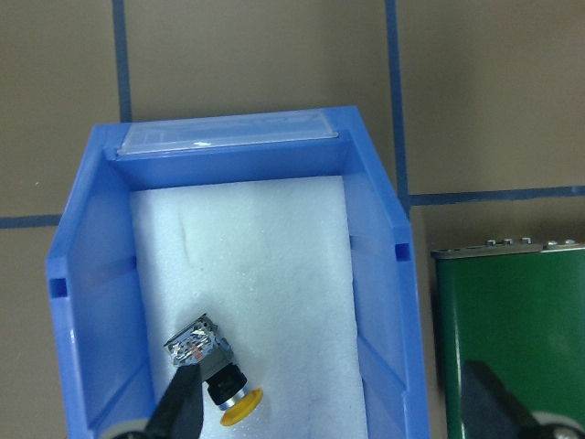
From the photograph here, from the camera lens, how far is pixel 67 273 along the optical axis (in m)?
0.23

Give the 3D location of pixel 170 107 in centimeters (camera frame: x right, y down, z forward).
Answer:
(-10.7, -9.8, 36.6)

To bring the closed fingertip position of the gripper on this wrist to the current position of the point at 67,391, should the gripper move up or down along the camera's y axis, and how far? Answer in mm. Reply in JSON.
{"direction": "down", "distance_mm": 35}

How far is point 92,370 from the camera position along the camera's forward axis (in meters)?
0.25

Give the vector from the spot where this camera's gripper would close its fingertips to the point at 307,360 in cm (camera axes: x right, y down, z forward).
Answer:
(-0.2, 5.6, 18.5)

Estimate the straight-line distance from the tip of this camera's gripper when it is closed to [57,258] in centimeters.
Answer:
16.1

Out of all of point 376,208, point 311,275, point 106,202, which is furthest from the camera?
point 311,275

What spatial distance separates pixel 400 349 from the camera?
0.24 metres

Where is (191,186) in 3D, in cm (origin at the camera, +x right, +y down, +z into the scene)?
(-8.3, -2.8, 34.1)

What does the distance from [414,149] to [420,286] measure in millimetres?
123

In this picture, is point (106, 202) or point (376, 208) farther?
point (106, 202)

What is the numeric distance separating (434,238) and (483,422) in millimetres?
272

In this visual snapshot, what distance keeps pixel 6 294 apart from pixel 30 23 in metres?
0.23

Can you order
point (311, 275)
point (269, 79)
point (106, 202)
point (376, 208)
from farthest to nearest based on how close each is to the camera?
point (269, 79)
point (311, 275)
point (106, 202)
point (376, 208)

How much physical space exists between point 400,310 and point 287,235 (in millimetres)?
131

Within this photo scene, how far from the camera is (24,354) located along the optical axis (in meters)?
0.36

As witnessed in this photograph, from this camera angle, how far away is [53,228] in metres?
0.36

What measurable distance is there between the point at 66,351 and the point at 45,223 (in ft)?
0.56

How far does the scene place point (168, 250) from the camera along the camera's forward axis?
33.8cm

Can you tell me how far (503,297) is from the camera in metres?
0.32

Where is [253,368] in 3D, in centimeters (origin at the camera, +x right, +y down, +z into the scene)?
(-3.3, 11.9, 34.3)

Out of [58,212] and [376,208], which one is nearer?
[376,208]

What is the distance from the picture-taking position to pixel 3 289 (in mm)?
355

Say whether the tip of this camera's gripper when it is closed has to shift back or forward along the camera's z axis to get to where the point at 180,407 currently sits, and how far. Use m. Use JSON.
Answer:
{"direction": "back", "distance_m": 0.040}

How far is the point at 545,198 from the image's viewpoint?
396 mm

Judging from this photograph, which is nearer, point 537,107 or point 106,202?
point 106,202

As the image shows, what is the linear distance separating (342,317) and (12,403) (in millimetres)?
288
